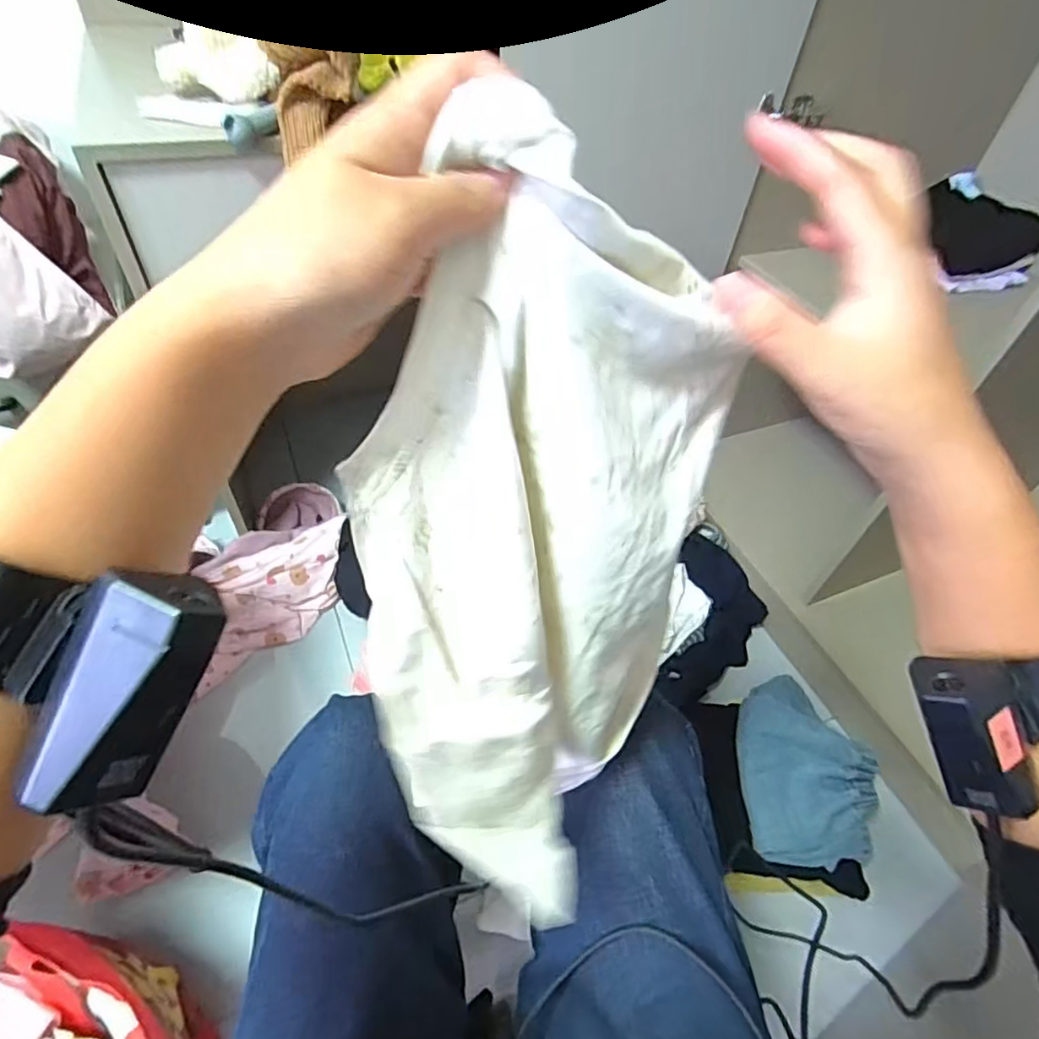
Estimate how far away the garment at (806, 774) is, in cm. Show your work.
Edges: (789, 676), (789, 866)
True span ≈ 29.0 cm
Apparent span = 866 - 676 = 190 px
Focal length ≈ 590 px
Distance = focal length * true span / apparent span = 590 * 29.0 / 190 = 90.1 cm
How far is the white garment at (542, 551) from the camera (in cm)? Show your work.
Edges: (489, 77), (558, 925)
True span ≈ 43.1 cm
Apparent span = sqrt((558 - 489)^2 + (925 - 77)^2) = 851 px
Distance = focal length * true span / apparent span = 590 * 43.1 / 851 = 29.9 cm
